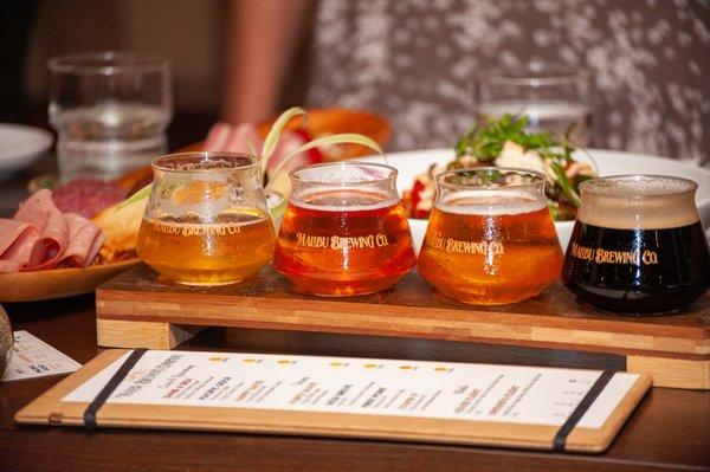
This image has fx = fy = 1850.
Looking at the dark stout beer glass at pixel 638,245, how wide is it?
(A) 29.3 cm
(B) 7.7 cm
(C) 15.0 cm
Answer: B
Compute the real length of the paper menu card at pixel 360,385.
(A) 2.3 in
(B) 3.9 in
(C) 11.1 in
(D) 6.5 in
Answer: C
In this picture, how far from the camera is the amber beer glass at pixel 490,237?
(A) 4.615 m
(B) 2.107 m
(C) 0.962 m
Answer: C
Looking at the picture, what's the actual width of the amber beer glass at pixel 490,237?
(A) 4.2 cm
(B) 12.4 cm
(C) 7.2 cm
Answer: C
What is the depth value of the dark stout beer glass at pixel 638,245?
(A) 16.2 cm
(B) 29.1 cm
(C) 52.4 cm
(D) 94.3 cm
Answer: D
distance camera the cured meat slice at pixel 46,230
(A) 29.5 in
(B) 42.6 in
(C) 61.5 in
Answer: B
